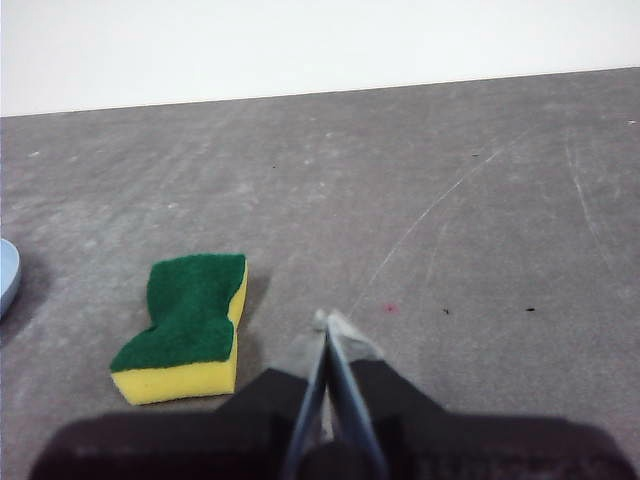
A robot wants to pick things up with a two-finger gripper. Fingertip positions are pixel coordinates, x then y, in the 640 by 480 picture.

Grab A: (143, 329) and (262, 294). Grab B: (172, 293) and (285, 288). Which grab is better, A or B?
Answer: A

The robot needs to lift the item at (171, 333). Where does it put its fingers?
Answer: [[139, 313], [256, 310]]

